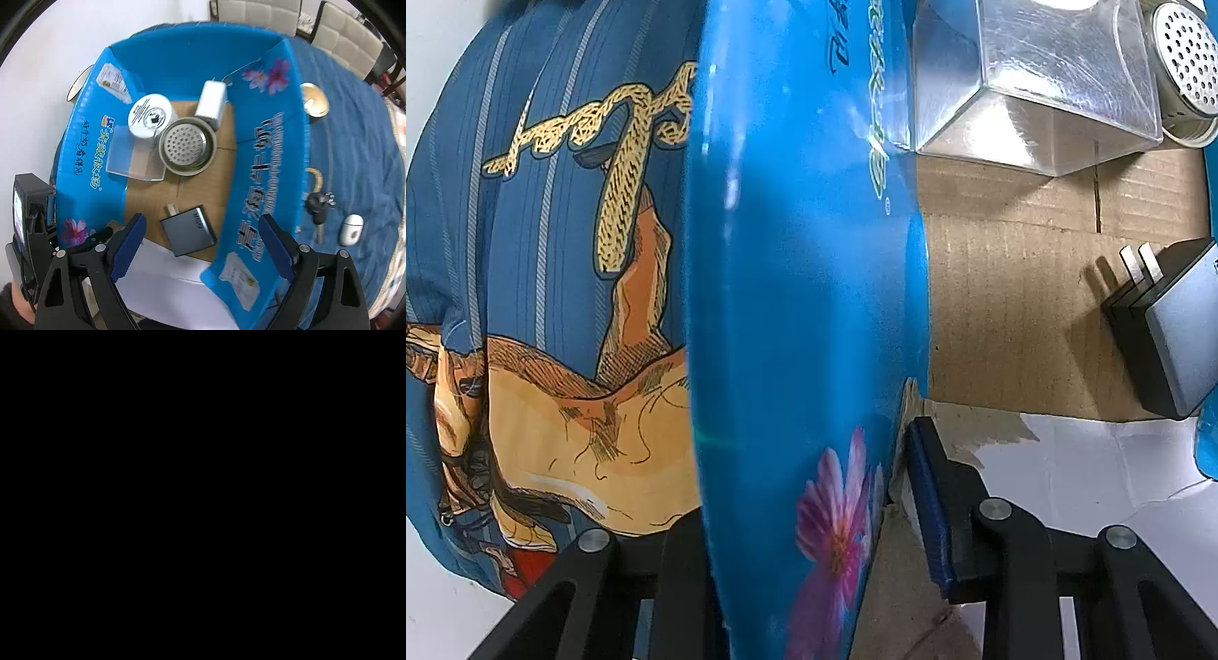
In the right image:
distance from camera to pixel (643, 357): 22 cm
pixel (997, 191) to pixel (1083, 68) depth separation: 14 cm
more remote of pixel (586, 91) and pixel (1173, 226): pixel (1173, 226)
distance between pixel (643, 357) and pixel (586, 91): 18 cm
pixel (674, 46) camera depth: 22 cm
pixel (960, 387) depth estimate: 28 cm
